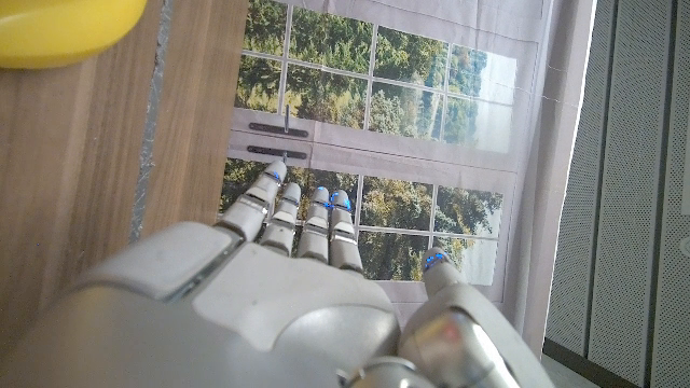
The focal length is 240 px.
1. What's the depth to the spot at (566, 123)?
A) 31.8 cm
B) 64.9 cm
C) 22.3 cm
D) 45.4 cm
B) 64.9 cm
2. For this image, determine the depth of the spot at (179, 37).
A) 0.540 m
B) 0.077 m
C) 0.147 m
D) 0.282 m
D) 0.282 m
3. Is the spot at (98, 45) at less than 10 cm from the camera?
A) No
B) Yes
A) No
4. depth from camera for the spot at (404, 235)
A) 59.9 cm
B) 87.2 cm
A) 59.9 cm
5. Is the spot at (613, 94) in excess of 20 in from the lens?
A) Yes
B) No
A) Yes
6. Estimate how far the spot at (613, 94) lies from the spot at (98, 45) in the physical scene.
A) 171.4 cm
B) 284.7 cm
A) 171.4 cm
